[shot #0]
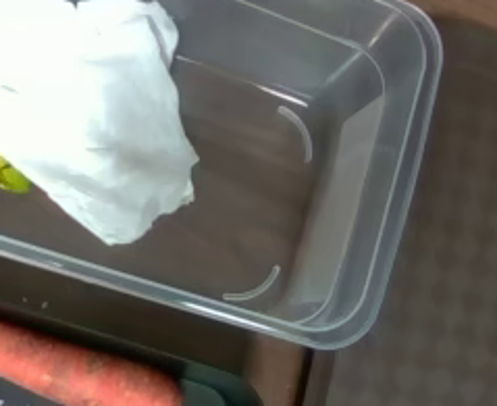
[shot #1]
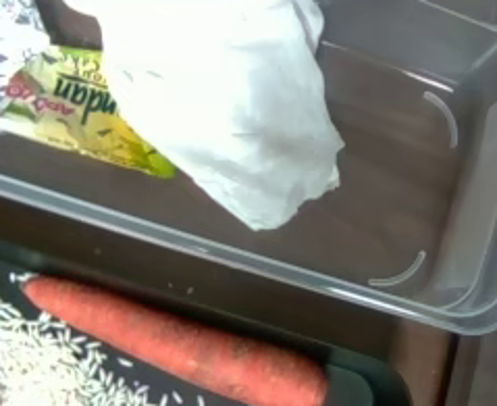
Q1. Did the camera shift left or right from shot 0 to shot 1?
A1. Left

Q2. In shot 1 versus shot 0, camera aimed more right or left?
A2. Left

